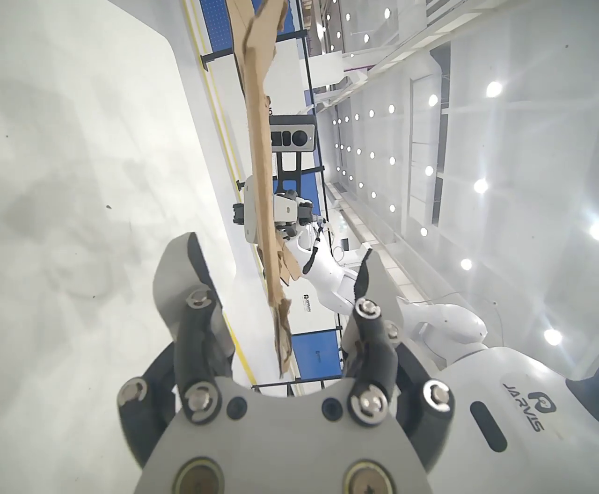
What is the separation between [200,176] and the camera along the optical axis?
1.736 feet

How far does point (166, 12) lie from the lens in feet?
5.47

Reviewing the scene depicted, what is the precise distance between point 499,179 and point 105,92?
15.493 ft

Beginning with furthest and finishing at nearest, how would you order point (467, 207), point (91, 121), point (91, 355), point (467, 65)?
point (467, 207)
point (467, 65)
point (91, 121)
point (91, 355)

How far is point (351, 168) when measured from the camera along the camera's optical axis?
7.13 meters

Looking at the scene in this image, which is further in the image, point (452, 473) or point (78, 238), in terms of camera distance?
point (452, 473)

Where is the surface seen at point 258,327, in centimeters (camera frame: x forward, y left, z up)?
(290.6, 35.8, -99.9)

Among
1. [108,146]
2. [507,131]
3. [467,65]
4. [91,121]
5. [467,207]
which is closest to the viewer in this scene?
[91,121]

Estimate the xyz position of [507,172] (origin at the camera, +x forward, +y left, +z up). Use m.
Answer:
(3.121, -3.302, 1.166)

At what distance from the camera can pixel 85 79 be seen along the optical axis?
0.775ft

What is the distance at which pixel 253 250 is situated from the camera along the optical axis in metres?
3.31

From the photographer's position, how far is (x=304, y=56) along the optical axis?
239.0 centimetres

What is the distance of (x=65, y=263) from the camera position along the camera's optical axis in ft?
0.65

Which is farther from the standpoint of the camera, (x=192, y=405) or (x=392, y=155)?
(x=392, y=155)

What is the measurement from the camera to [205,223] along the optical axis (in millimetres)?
526

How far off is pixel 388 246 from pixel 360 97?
14.300ft

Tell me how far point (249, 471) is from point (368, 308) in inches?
2.34

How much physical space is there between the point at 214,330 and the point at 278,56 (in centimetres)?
311.5

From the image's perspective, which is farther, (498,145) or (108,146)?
(498,145)

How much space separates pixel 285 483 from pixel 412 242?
21.168 ft

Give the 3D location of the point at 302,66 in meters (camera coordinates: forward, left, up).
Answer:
(2.464, -0.188, 2.099)

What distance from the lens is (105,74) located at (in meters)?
0.27

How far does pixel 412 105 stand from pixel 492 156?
2.17 meters
